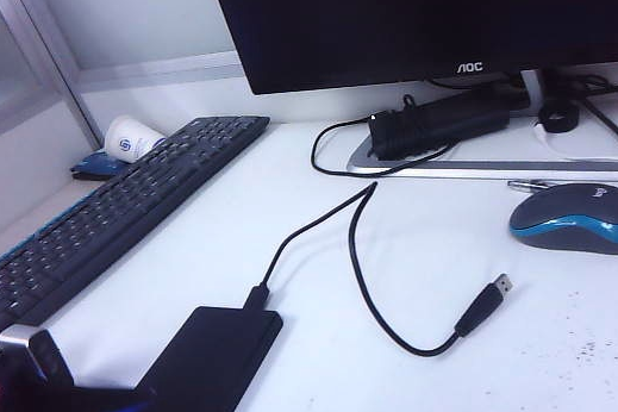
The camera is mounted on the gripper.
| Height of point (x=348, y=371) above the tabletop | 0.0 inches |
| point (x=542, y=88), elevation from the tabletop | 1.4 inches |
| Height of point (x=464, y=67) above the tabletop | 3.5 inches |
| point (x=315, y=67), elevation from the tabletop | 4.1 inches |
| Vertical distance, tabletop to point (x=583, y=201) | 1.3 inches |
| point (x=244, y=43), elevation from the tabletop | 5.5 inches |
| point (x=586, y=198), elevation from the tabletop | 1.3 inches |
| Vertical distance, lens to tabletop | 10.9 inches |
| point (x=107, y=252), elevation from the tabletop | 0.6 inches |
